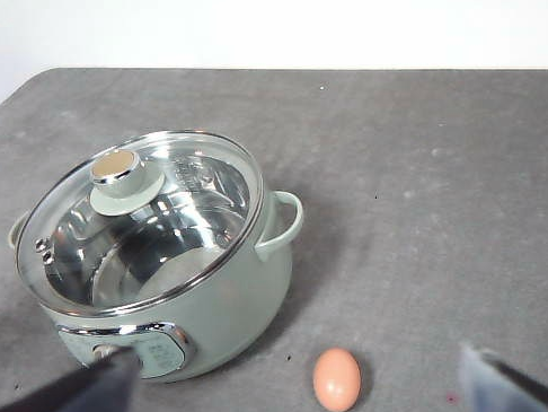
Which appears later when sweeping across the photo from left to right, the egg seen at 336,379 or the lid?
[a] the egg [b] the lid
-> [a]
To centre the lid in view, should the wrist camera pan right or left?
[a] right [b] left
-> [b]
